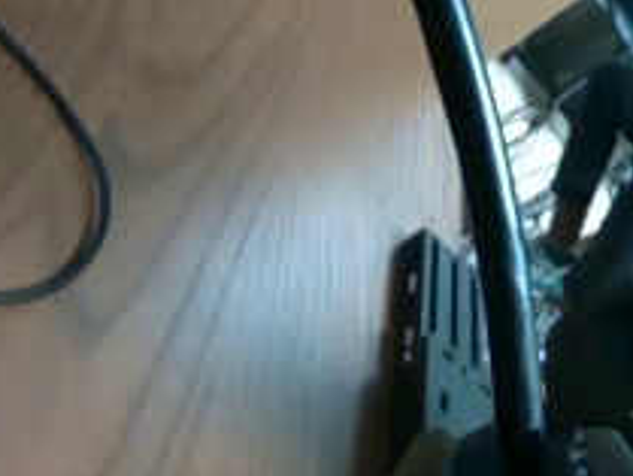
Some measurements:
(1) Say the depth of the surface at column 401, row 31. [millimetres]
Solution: 851mm
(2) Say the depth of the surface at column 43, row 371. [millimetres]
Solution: 397mm
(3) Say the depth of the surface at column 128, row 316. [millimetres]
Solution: 443mm
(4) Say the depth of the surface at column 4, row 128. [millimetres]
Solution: 443mm
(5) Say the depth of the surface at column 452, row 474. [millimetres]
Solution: 85mm
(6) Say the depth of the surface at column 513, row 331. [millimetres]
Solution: 99mm
